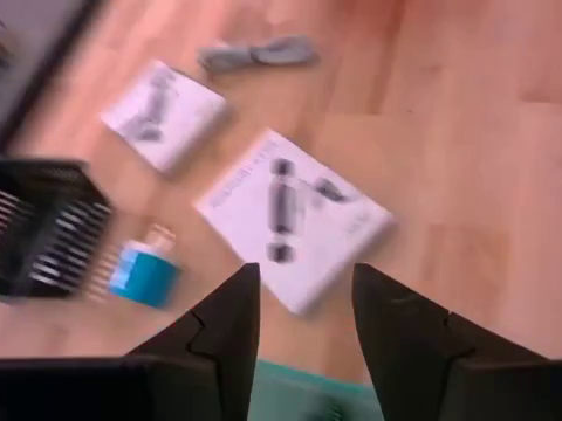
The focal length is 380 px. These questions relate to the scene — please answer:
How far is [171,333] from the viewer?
6.5 cm

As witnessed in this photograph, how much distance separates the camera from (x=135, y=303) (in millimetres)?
324

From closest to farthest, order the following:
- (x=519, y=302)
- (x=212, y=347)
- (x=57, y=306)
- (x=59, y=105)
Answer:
1. (x=212, y=347)
2. (x=519, y=302)
3. (x=57, y=306)
4. (x=59, y=105)

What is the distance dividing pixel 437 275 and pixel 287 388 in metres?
0.129

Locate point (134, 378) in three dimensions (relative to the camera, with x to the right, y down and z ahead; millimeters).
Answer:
(-13, 15, 34)

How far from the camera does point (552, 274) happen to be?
247 mm

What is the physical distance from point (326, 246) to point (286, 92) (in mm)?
183

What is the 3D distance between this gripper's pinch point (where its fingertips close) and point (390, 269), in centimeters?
17.7

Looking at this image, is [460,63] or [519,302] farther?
[460,63]

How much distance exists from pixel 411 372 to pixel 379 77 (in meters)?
0.344

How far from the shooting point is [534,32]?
0.342 m

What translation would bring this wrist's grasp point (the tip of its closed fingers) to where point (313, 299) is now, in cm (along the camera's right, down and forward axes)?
(1.5, 4.4, 16.3)

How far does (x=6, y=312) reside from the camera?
355 mm

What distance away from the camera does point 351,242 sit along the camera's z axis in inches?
11.01

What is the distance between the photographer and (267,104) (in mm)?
391

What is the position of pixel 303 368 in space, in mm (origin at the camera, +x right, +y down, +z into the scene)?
(16, 110, 261)

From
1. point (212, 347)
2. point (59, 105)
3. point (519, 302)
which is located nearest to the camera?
point (212, 347)

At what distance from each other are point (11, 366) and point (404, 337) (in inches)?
2.49

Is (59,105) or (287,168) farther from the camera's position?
(59,105)

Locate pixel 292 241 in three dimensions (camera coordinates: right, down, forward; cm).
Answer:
(0.8, 2.4, 29.6)

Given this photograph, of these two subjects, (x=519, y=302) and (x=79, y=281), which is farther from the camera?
(x=79, y=281)

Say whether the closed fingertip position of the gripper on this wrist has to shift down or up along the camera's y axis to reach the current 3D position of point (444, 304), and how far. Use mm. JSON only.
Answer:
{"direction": "down", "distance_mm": 43}

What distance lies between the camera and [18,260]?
1.226ft

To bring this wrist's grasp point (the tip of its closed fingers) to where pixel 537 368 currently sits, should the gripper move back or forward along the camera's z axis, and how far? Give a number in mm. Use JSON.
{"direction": "back", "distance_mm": 67}

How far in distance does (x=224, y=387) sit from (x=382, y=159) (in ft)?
0.945

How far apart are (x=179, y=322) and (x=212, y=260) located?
262mm

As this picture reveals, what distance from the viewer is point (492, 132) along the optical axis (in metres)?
0.307
